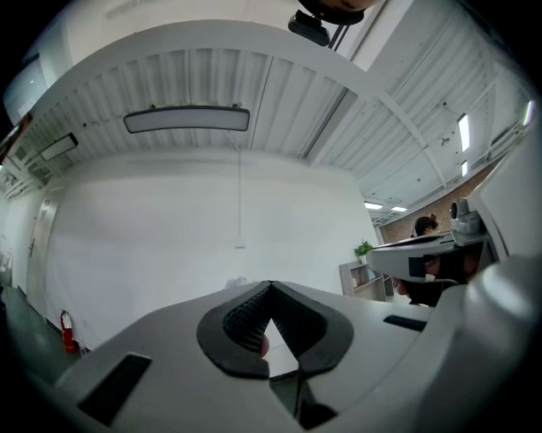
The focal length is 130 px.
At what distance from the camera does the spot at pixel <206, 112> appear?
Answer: 30.8 inches
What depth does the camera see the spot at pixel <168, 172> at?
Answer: 45.1 inches
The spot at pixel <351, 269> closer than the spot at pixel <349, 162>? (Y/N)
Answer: Y
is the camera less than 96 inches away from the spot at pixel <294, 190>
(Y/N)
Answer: Y
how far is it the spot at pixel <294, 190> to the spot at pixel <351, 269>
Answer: 43.7 inches
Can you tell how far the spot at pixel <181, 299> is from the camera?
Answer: 30.4 inches
